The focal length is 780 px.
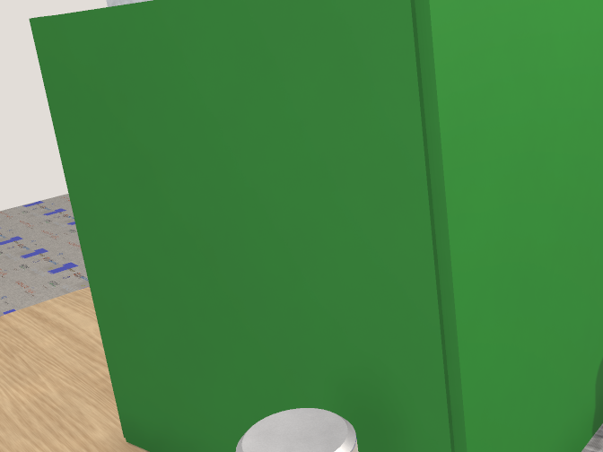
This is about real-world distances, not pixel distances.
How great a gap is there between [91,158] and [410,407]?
30.2cm

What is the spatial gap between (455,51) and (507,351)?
185 mm

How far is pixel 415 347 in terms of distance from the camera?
0.432 m

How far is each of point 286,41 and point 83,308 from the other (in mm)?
689

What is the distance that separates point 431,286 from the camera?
412 mm

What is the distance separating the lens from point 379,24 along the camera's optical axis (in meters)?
0.384

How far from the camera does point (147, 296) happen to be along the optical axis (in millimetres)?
591

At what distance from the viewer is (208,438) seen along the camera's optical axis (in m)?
0.595

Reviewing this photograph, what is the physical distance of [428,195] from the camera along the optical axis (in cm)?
39.6

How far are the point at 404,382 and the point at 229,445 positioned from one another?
19.0 centimetres

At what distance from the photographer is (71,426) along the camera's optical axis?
724 mm

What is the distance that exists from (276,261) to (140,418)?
24.7 centimetres

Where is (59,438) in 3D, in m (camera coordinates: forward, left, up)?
(0.704, 0.216, -0.191)

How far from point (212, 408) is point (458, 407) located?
8.59 inches

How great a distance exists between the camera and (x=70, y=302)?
1.051 metres

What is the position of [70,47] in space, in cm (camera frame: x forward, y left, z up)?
(56.0, 16.4, 12.7)

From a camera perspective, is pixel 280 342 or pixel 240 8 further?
pixel 280 342

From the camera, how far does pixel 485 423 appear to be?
44.9cm

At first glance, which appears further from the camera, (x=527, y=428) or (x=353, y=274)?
(x=527, y=428)

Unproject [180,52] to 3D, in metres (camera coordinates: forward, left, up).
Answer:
(0.485, 0.075, 0.108)
